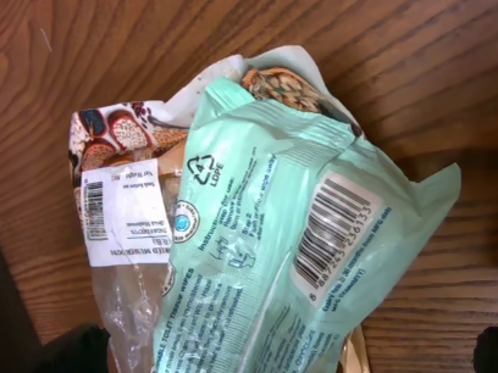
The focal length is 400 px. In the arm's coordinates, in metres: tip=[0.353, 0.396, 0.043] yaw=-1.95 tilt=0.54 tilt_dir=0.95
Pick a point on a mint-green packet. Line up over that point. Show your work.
Mint-green packet: pixel (269, 251)
Where the gripper would land: (301, 344)
Gap right in the image ≈ -0.019 m
Gap up in the image ≈ 0.015 m
Image right, in the arm's axes = (cos(yaw), sin(yaw)) = (cos(-1.95), sin(-1.95)) = (-0.370, -0.929)
Image up, in the arm's axes = (-sin(yaw), cos(yaw)) = (0.929, -0.370)
Move = gap right × image right + gap up × image up = -0.019 × (-0.370, -0.929) + 0.015 × (0.929, -0.370) = (0.021, 0.012) m
New position = tip + move = (0.353, 0.396) + (0.021, 0.012) = (0.374, 0.408) m
Length of the move = √(0.021² + 0.012²) = 0.024 m
Lined up to begin with (within 0.02 m)? 0.024 ≥ 0.02, so no
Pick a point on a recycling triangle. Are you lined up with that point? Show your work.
Recycling triangle: pixel (204, 167)
Where the gripper would land: (301, 344)
Gap right in the image ≈ -0.043 m
Gap up in the image ≈ 0.036 m
Image right, in the arm's axes = (cos(yaw), sin(yaw)) = (cos(-1.95), sin(-1.95)) = (-0.370, -0.929)
Image up, in the arm's axes = (-sin(yaw), cos(yaw)) = (0.929, -0.370)
Move = gap right × image right + gap up × image up = -0.043 × (-0.370, -0.929) + 0.036 × (0.929, -0.370) = (0.049, 0.027) m
New position = tip + move = (0.353, 0.396) + (0.049, 0.027) = (0.402, 0.423) m
Length of the move = √(0.049² + 0.027²) = 0.056 m
Lined up (within 0.02 m)? 0.056 ≥ 0.02, so no
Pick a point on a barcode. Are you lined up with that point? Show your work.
Barcode: pixel (335, 227)
Where the gripper would land: (301, 344)
Gap right in the image ≈ 0.003 m
Gap up in the image ≈ 0.027 m
Image right, in the arm's axes = (cos(yaw), sin(yaw)) = (cos(-1.95), sin(-1.95)) = (-0.370, -0.929)
Image up, in the arm's axes = (-sin(yaw), cos(yaw)) = (0.929, -0.370)
Move = gap right × image right + gap up × image up = 0.003 × (-0.370, -0.929) + 0.027 × (0.929, -0.370) = (0.024, -0.013) m
New position = tip + move = (0.353, 0.396) + (0.024, -0.013) = (0.377, 0.383) m
Length of the move = √(0.024² + (-0.013)²) = 0.027 m
Lined up (within 0.02 m)? 0.027 ≥ 0.02, so no
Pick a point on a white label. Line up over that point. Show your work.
White label: pixel (123, 215)
Where the gripper would land: (301, 344)
Gap right in the image ≈ -0.089 m
Gap up in the image ≈ 0.011 m
Image right, in the arm's axes = (cos(yaw), sin(yaw)) = (cos(-1.95), sin(-1.95)) = (-0.370, -0.929)
Image up, in the arm's axes = (-sin(yaw), cos(yaw)) = (0.929, -0.370)
Move = gap right × image right + gap up × image up = -0.089 × (-0.370, -0.929) + 0.011 × (0.929, -0.370) = (0.043, 0.079) m
New position = tip + move = (0.353, 0.396) + (0.043, 0.079) = (0.396, 0.475) m
Length of the move = √(0.043² + 0.079²) = 0.090 m
Lined up to begin with (within 0.02 m)? 0.090 ≥ 0.02, so no
